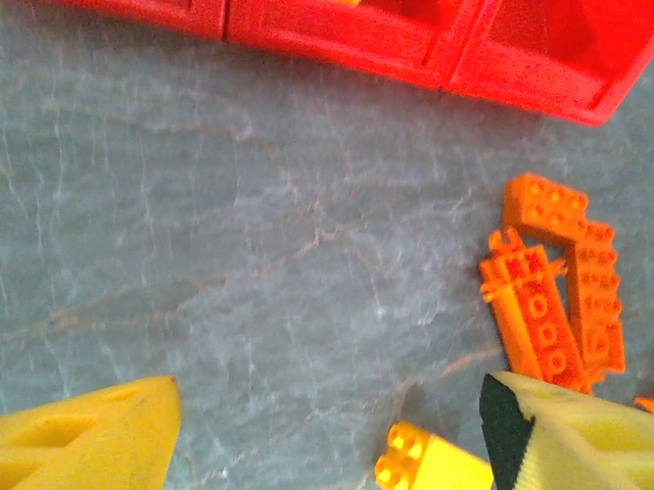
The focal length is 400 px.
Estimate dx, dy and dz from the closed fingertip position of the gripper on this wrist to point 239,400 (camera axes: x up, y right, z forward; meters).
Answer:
(-0.038, -0.040, 0.095)

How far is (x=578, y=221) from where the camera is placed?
0.25 meters

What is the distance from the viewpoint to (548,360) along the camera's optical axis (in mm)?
218

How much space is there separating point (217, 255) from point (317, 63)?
129 mm

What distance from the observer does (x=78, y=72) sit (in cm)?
19.5

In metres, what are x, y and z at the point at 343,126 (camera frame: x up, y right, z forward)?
(0.070, 0.013, 0.234)

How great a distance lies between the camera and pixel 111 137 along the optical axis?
194mm

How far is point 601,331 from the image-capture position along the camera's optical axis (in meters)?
0.25

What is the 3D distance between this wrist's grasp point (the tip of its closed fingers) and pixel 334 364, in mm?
115

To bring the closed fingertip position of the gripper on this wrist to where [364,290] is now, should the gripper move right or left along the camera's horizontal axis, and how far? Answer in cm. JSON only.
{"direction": "right", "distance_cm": 2.2}

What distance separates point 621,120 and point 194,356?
352 mm

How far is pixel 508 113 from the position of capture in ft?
0.90

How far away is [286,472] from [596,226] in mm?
245

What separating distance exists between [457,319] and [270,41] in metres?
0.18

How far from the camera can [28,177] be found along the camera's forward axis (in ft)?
0.59

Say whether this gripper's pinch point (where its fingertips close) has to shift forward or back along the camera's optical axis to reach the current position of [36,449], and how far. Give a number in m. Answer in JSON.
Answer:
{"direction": "back", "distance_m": 0.032}

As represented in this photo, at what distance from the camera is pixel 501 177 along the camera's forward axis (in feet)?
0.86

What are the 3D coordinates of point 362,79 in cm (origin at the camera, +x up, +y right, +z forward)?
(10.2, 2.5, 24.4)

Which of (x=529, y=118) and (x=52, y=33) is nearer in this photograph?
(x=52, y=33)

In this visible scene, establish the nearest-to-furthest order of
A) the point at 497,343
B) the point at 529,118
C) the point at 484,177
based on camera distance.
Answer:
the point at 497,343, the point at 484,177, the point at 529,118

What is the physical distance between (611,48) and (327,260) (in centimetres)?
22.3

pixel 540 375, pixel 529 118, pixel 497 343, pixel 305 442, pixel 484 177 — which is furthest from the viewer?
pixel 529 118

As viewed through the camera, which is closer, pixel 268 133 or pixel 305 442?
pixel 305 442

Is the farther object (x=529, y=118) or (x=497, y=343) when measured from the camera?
(x=529, y=118)

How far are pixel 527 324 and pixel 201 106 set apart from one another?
0.703ft

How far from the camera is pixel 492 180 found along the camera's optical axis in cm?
26.0

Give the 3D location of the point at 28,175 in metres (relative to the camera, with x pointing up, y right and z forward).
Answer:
(0.032, -0.133, 0.180)
